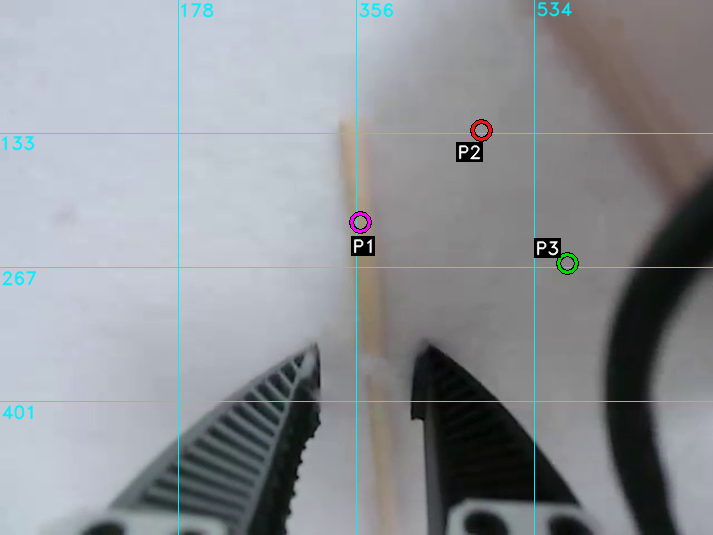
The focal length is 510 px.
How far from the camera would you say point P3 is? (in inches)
Maybe 5.0 inches.

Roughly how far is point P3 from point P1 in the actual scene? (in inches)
approx 2.1 inches

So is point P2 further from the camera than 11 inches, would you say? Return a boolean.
False

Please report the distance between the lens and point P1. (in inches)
Depth: 4.9 inches.

